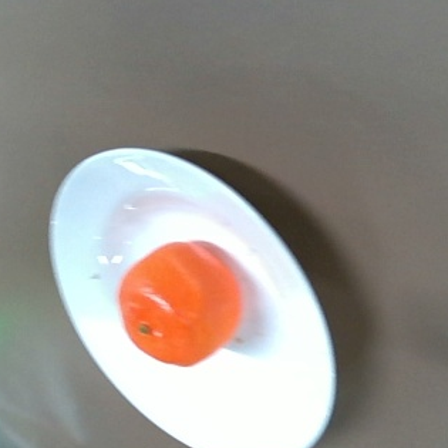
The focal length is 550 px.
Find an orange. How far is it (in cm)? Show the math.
Pixel: (178, 296)
Edges: (126, 331), (234, 277)
Size in the image = √((234 - 126)² + (331 - 277)²) = 121 px
Actual size ≈ 7.2 cm
Depth = focal length · actual size / size in the image = 550 · 7.2 / 121 = 32.7 cm
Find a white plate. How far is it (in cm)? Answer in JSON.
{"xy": [251, 406], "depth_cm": 36.0}
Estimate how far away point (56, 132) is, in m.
0.380
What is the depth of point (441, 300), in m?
0.262
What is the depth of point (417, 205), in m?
0.248
